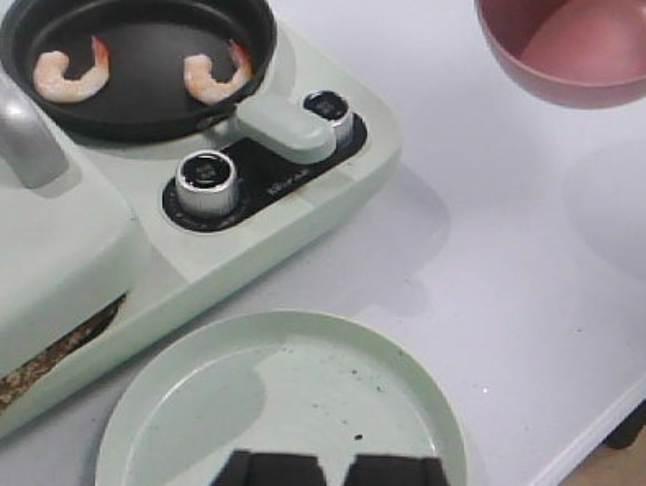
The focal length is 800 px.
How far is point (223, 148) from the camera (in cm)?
46.8
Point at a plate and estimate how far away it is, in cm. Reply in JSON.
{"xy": [312, 383], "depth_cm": 44.8}
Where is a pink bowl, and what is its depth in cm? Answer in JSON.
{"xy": [586, 38], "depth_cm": 48.0}
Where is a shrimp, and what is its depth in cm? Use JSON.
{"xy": [53, 86], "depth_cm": 48.9}
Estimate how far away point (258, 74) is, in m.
0.482
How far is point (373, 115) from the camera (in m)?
0.492
